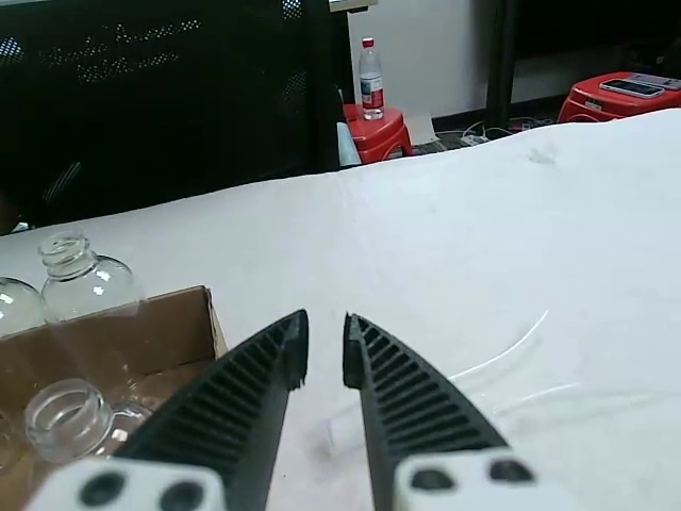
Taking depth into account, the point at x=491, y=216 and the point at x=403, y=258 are 3.3 inches apart.
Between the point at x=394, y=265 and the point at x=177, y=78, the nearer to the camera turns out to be the point at x=394, y=265.
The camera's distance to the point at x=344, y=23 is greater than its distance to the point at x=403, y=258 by 44.6 inches.
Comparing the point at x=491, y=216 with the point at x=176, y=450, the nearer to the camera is the point at x=176, y=450.
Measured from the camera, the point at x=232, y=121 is 22.1 inches away.
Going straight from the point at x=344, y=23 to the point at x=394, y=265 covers 53.1 inches.
